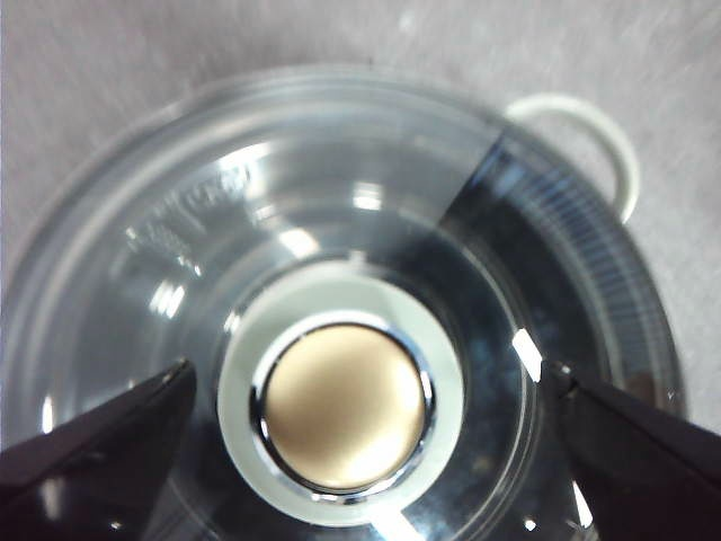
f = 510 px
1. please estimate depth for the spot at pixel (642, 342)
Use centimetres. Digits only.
19.4
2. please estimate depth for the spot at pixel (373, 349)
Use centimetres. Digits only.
13.6
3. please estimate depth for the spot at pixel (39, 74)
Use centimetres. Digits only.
34.3
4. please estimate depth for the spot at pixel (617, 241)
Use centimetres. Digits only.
20.0
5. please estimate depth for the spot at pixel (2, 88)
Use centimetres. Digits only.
34.0
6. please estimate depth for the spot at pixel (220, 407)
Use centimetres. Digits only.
14.2
